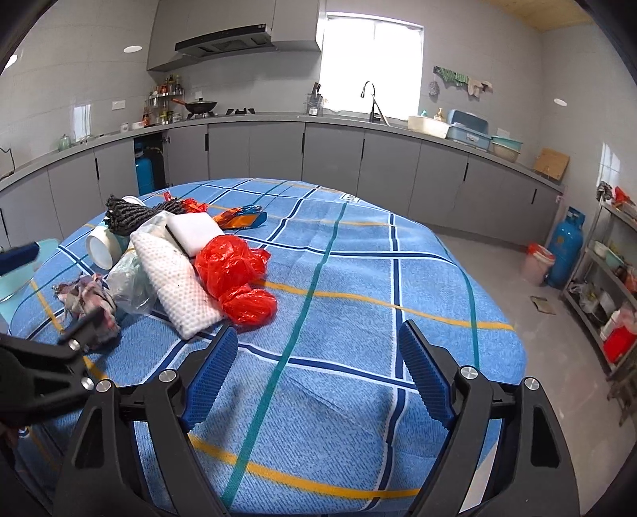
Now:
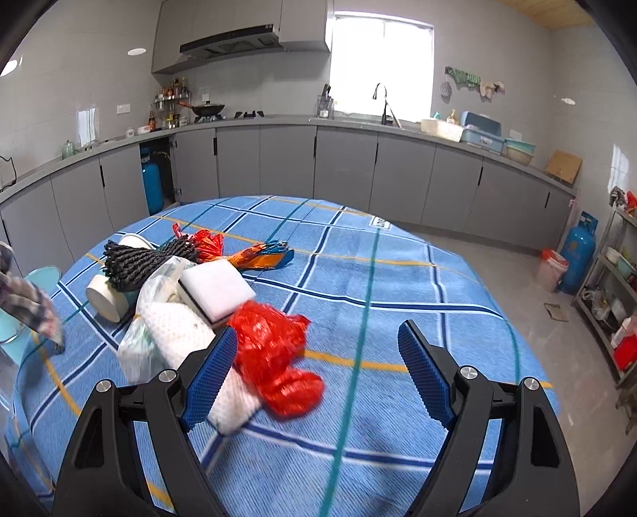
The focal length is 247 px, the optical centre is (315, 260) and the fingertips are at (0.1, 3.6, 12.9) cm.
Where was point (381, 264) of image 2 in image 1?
[344, 225]
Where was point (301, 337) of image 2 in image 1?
[262, 267]
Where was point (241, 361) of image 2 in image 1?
[207, 277]
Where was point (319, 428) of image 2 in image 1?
[269, 339]
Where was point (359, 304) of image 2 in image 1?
[320, 253]
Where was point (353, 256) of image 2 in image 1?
[320, 220]
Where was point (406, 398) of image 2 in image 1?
[353, 319]
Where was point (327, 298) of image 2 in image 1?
[292, 248]
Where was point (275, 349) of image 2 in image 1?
[234, 260]
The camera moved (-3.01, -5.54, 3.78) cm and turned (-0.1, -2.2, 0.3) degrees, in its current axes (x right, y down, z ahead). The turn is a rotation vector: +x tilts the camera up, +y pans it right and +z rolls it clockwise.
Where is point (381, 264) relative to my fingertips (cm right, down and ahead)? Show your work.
In image 1: (344, 225)
Lens distortion: small
Without the rotation = (344, 225) rotated by (0.1, 2.2, -0.3) degrees = (353, 224)
Parallax in y = 224 - 264 = -40 px
Pixels from centre = 224 - 260 = -36 px
Depth = (focal length * move down - pixels from centre * move ahead) / parallax = (247 * (-5.54) - (-36) * 3.78) / (-40) = (-1368.38 - (-136.08)) / (-40) = -1232.3 / (-40) = 30.8 cm
Right of the camera ~ 8.5 cm
Down from the camera ~ 0.5 cm
Offset = (right, down, depth) - fingertips = (8.5, 0.5, 30.8) - (0.1, 3.6, 12.9) = (8.4, -3.1, 17.9) cm
Would closing now pinch that exact spot? no
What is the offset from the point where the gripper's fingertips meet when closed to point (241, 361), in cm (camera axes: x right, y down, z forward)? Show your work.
In image 1: (207, 277)
Lens distortion: too large to triangulate
Depth by eye ~ 15.0 cm
Right of the camera ~ -4.9 cm
Down from the camera ~ 6.7 cm
Offset = (right, down, depth) - fingertips = (-4.9, 6.7, 15.0) - (0.1, 3.6, 12.9) = (-5.0, 3.1, 2.1) cm
Would closing now pinch that exact spot? no
